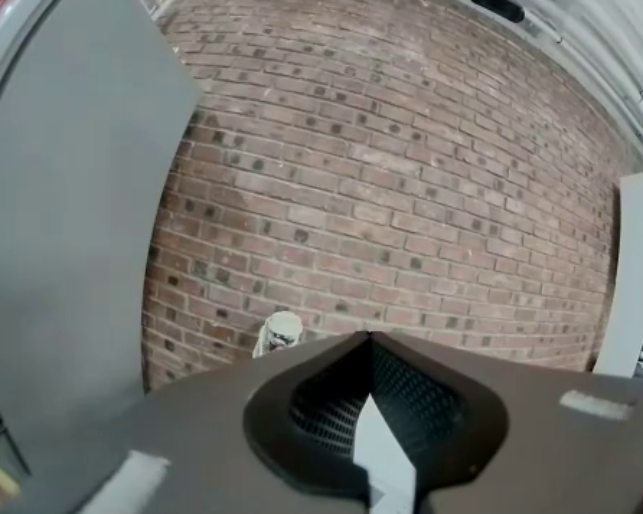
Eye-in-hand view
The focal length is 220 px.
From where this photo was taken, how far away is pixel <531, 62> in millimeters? 508 millimetres
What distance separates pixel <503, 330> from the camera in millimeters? 628 millimetres
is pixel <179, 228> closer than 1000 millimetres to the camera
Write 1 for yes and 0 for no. 1
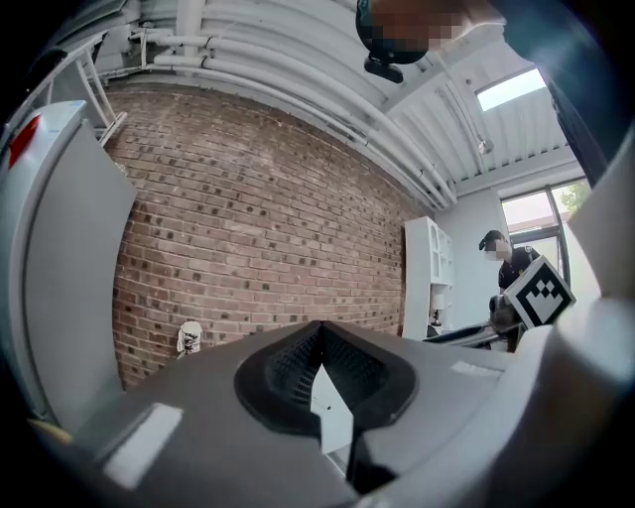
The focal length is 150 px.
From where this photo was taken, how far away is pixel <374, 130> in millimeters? 1041 millimetres
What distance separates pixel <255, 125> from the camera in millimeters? 824 millimetres
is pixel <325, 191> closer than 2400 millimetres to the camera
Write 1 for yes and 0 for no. 1
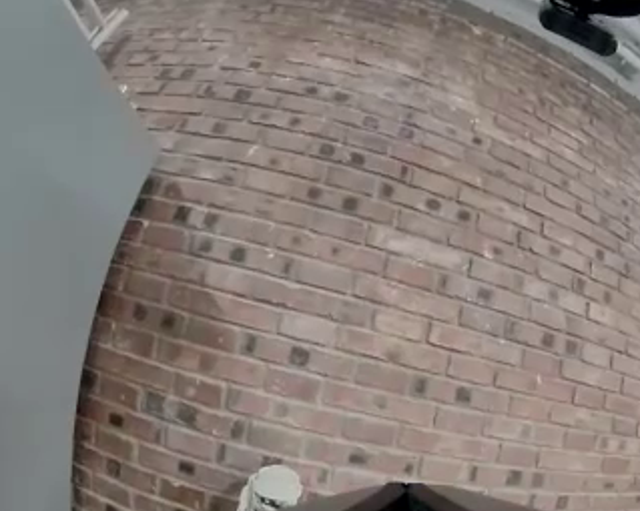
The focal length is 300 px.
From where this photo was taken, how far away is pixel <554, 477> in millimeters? 439 millimetres
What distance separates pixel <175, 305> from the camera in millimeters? 625 millimetres
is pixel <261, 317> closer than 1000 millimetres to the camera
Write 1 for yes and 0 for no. 1
